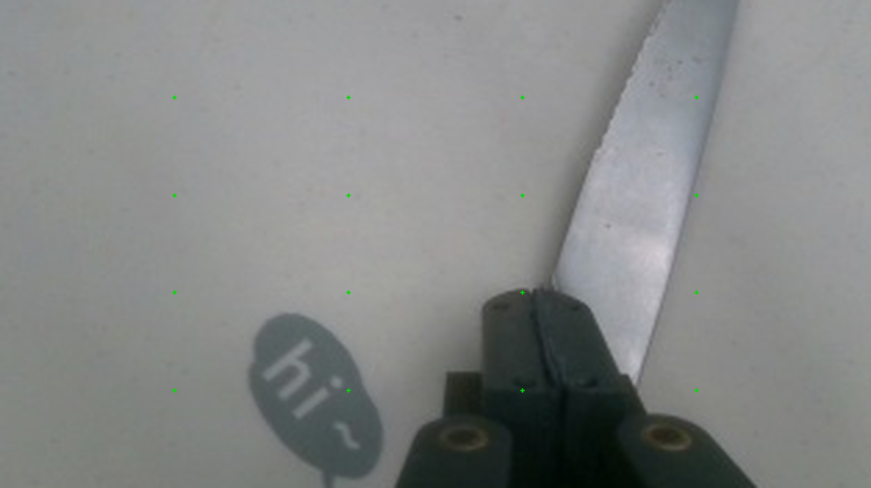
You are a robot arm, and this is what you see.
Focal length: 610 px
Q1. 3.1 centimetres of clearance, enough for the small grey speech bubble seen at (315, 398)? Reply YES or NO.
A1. YES

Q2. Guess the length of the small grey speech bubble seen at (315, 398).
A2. 3.3 centimetres

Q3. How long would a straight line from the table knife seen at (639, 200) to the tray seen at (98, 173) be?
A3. 9.9 centimetres

